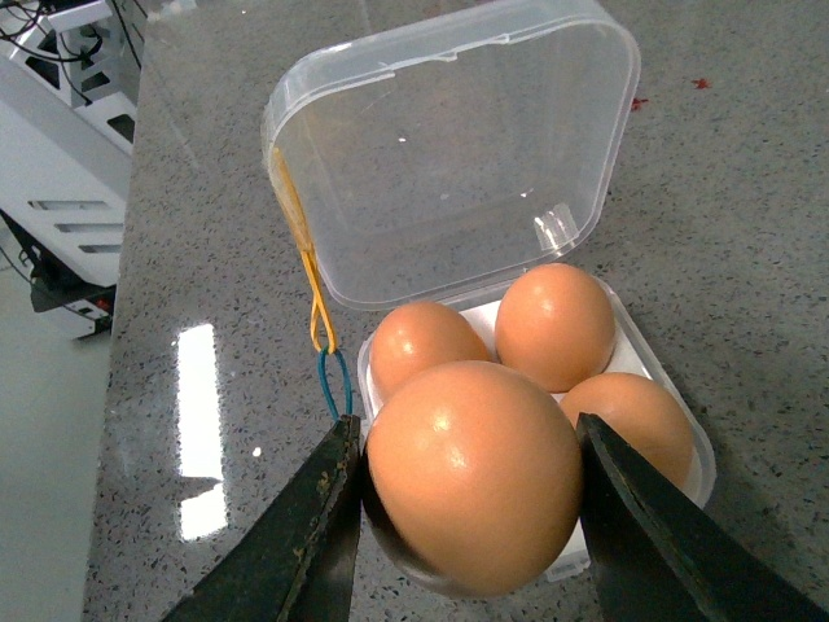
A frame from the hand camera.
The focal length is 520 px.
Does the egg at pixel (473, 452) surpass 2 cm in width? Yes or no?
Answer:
Yes
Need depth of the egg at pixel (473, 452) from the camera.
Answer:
8 cm
